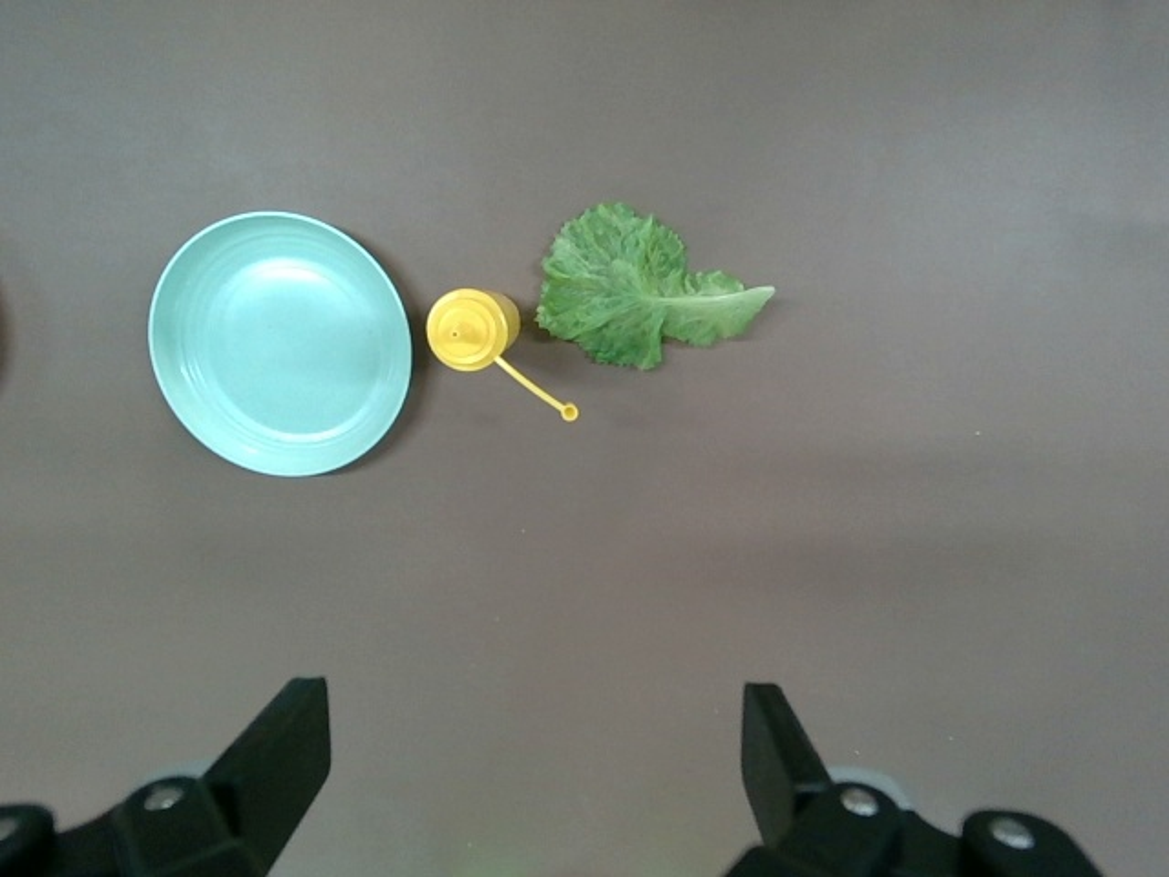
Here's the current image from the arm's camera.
The z-distance from the camera to the green lettuce leaf is 532 millimetres.
Edge to edge, the mint green plate spans 196 millimetres.
The mint green plate lies at roughly 545 millimetres from the camera.
